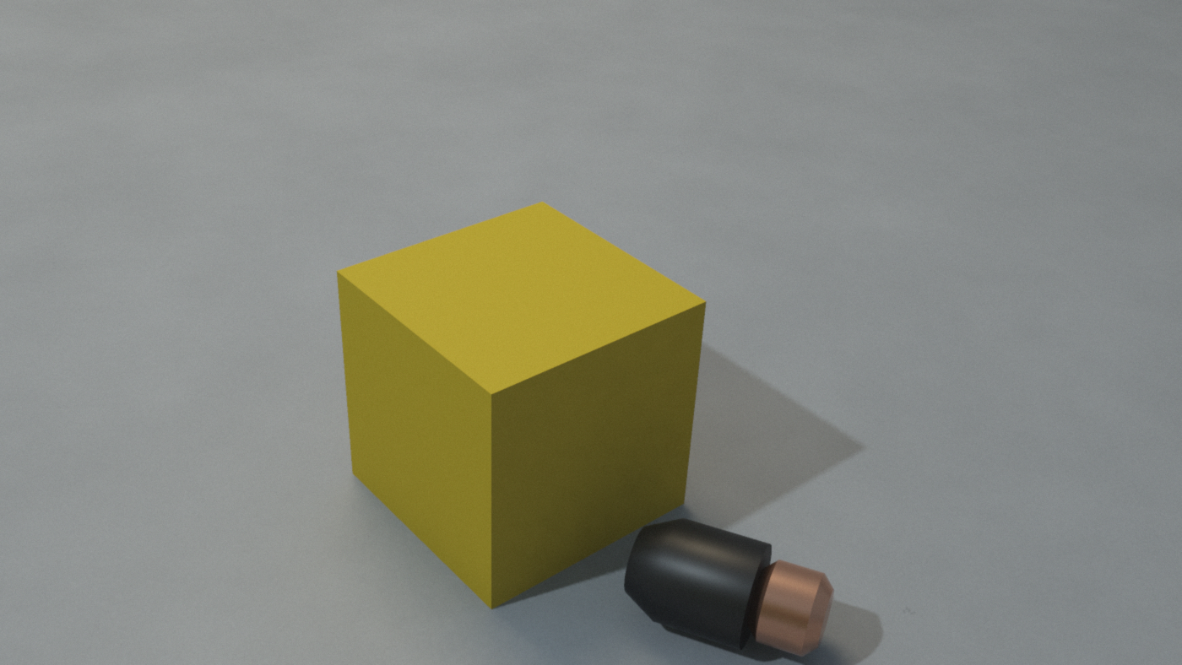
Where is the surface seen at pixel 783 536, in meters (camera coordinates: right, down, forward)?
(0.042, 0.045, 0.277)

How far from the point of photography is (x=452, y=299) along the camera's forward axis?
252 mm

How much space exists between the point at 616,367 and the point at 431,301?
0.040 m

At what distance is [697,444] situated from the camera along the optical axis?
0.304m

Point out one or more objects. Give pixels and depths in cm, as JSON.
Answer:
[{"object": "plug", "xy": [726, 587], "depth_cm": 23.8}]

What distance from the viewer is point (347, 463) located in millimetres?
292

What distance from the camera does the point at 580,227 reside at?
0.280m

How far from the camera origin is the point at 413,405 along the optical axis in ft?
0.827

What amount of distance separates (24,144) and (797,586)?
1.042 ft

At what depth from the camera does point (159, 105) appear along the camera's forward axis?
0.458 meters

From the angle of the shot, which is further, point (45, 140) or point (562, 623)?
point (45, 140)

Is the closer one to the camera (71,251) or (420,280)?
(420,280)

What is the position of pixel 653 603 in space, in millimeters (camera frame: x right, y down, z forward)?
(12, 52, 243)

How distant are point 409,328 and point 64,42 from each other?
33.7 cm

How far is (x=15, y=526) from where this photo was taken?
0.884ft

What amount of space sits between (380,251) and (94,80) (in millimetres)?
174

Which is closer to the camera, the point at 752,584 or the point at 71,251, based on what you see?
the point at 752,584

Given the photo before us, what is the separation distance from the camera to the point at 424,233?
1.265ft
